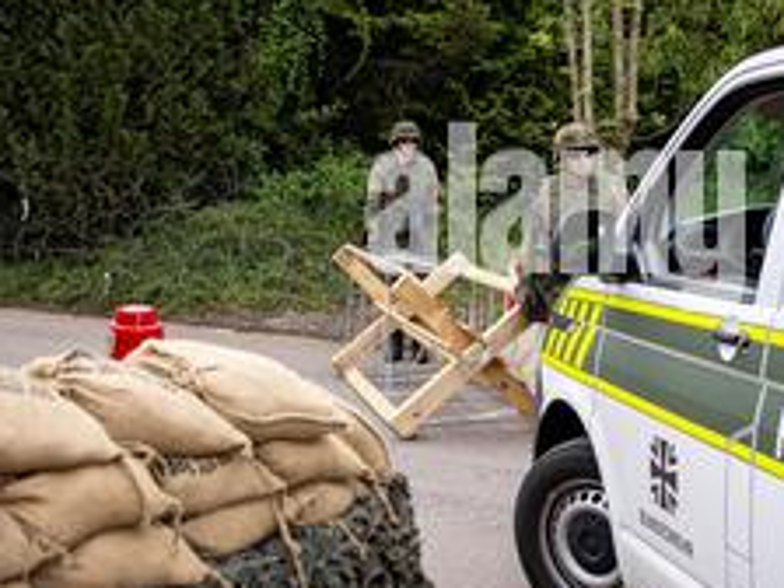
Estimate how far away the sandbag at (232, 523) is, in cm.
288.7
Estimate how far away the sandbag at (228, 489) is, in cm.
286.3
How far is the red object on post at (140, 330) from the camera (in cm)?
432.4
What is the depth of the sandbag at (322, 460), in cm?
312.3
